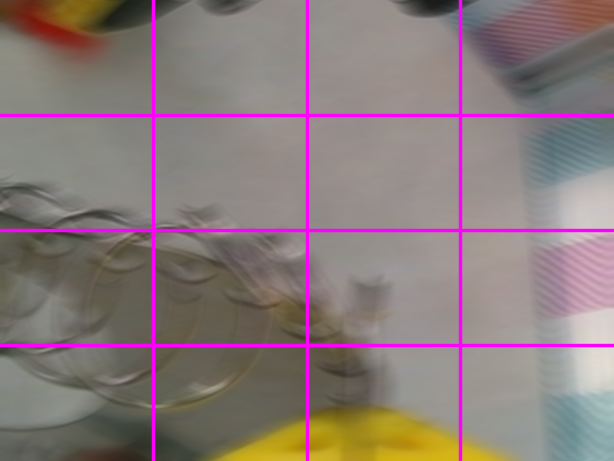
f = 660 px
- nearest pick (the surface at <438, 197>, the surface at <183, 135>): the surface at <183, 135>
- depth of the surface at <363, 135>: 512 millimeters
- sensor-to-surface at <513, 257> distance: 656 millimeters
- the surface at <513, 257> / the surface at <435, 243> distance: 149 millimeters
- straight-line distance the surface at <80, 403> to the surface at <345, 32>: 364 millimeters
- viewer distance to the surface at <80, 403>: 291 millimeters
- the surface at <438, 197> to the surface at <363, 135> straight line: 106 millimeters
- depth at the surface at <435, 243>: 549 millimeters
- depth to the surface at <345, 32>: 535 millimeters
